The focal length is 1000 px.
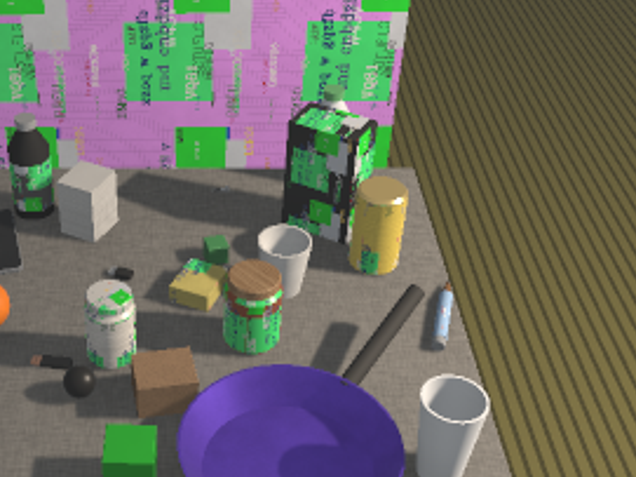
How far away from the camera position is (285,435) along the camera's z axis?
113.6cm

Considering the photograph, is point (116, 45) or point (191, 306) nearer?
point (191, 306)

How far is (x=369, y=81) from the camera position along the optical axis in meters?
1.778

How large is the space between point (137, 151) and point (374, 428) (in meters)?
0.868

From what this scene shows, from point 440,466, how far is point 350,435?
0.112 metres

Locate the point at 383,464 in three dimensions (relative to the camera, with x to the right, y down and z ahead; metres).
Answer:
(0.069, 0.241, 1.098)

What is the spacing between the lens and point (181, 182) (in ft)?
5.047

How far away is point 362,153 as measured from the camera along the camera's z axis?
4.502 ft

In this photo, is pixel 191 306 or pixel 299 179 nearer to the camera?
pixel 191 306

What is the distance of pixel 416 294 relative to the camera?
49.18 inches

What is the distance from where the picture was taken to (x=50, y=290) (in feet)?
4.292

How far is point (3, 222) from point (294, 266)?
0.442 m

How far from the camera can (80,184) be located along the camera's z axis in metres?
1.360

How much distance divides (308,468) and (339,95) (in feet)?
1.933

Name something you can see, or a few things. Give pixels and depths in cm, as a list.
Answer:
- can [379, 224]: 133.4 cm
- cube [130, 459]: 102.2 cm
- pan [296, 445]: 112.6 cm
- cup [442, 435]: 104.8 cm

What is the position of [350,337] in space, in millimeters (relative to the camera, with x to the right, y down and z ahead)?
(40, 124, 1285)

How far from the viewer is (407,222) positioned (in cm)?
149.6
